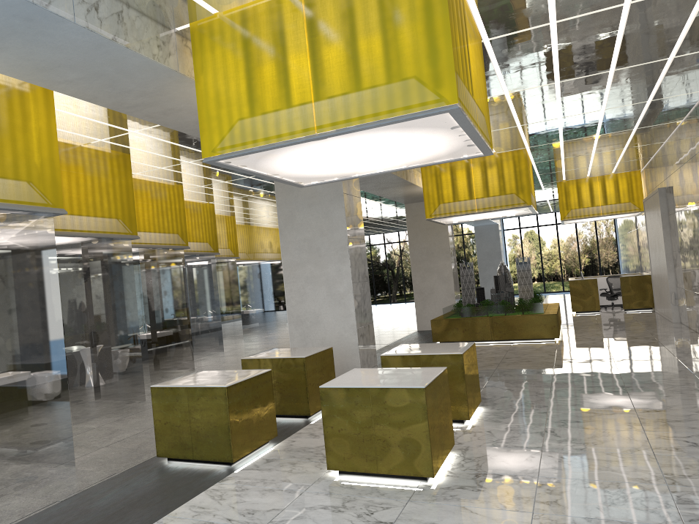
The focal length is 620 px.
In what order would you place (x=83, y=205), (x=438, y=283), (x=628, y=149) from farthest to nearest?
1. (x=438, y=283)
2. (x=628, y=149)
3. (x=83, y=205)

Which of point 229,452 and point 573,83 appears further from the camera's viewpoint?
point 573,83

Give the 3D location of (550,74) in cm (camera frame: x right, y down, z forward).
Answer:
(358, -346, 1291)

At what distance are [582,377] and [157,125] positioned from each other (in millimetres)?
10147

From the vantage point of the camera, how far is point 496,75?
40.7 feet

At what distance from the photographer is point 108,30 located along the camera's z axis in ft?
21.6

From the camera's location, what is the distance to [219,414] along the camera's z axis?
845 centimetres

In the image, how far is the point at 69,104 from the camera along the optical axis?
32.8 feet

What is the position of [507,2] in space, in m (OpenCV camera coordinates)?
(1.99, -3.40, 9.06)

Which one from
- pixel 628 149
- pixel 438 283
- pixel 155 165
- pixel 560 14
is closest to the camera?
pixel 560 14

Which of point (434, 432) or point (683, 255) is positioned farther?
point (683, 255)

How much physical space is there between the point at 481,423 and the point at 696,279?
40.3ft

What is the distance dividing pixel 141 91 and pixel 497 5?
4876 millimetres

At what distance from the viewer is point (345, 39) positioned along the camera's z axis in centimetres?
727

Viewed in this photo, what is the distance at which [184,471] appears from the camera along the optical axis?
8349mm

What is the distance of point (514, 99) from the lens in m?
14.5

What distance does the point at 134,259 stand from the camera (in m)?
23.1

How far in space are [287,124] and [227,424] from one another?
408 centimetres

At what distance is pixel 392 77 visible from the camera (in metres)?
7.13

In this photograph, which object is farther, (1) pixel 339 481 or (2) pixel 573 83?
(2) pixel 573 83

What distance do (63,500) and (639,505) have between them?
20.7ft

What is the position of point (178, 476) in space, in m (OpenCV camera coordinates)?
(-2.28, 2.92, 8.15)

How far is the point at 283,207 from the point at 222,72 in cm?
704
